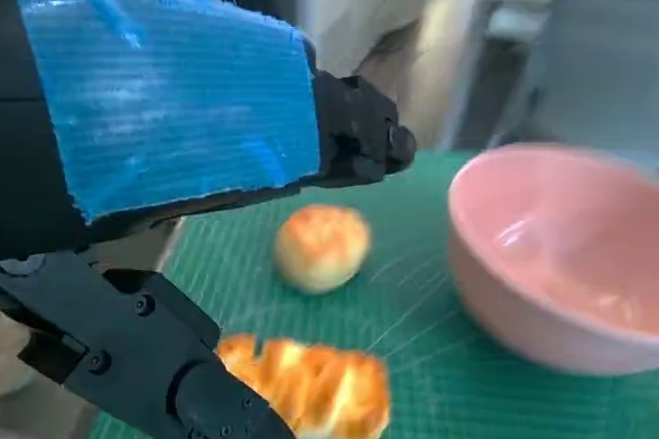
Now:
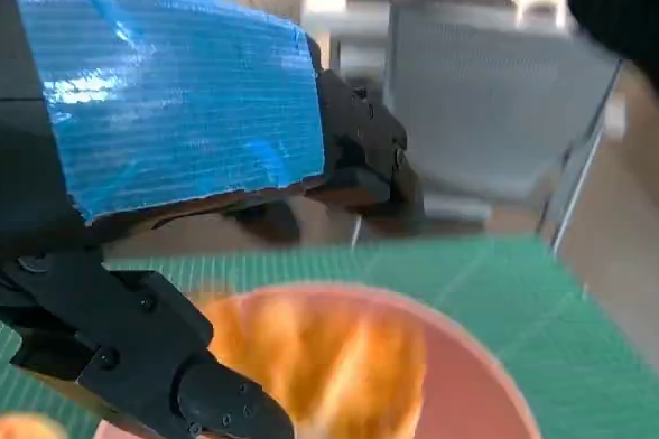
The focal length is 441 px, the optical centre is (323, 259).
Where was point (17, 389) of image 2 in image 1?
[297, 197]
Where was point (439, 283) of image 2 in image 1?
hidden
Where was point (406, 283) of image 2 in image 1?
hidden
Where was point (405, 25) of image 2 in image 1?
out of view
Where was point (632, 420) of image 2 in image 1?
out of view
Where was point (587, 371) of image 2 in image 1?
out of view
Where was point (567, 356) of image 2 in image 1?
out of view
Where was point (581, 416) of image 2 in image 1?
out of view
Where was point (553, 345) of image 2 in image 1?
out of view
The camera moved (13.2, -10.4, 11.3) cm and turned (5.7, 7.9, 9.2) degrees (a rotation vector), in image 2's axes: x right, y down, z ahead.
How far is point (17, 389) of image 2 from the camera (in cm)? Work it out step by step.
Match in image 1: (297, 197)
Lens distortion: small
With the camera's turn undone = (297, 197) rotated by (-5.7, -7.9, -9.2) degrees = (230, 250)
Parallax in x = 230 - 17 = 213 px
Pixels from centre = 230 - 323 = -93 px
Depth = (focal length * move right - pixels from centre * move ahead) / parallax = (441 * 13.2 - (-93) * 11.3) / 213 = (5821.2 - (-1050.9)) / 213 = 6872.1 / 213 = 32.3 cm
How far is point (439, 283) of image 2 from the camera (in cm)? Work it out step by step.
Match in image 1: hidden, so can't triangulate
Estimated depth: about 43.0 cm
